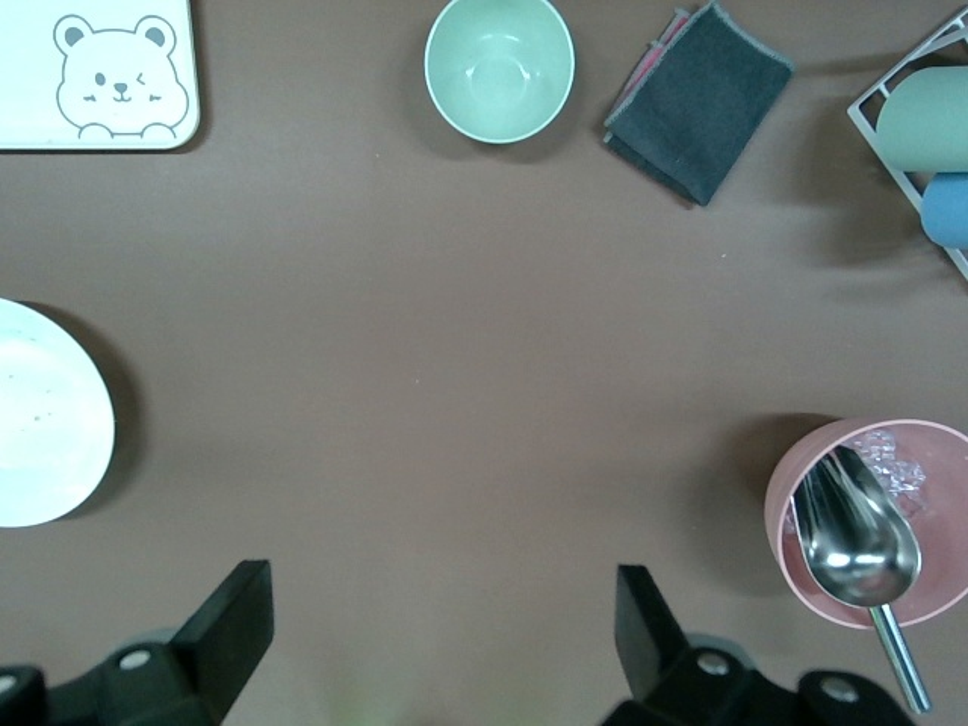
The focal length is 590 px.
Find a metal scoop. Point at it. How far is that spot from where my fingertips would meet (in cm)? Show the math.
Where the fingertips would meet: at (449, 578), depth ≈ 16.4 cm
Metal scoop: at (862, 552), depth ≈ 52.5 cm
Forward = object depth - fingertip depth = 52.5 - 16.4 = 36.1 cm
Right of the fingertips ≈ 35.0 cm
Down from the fingertips ≈ 11.0 cm
Distance = √(forward² + right² + down²) = √(36.1² + 35.0² + 11.0²) = 51.5 cm
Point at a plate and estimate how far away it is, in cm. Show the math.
Location: (55, 401)
Edge pixels: (57, 325), (57, 518)
Apparent span = 518 - 325 = 193 px
Physical span ≈ 18.8 cm
Distance = focal length · physical span / apparent span = 590 · 18.8 / 193 = 57.5 cm
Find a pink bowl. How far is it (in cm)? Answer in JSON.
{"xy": [932, 445], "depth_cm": 53.1}
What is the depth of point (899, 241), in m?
0.549
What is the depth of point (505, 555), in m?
0.609
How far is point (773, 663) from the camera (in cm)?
63.4
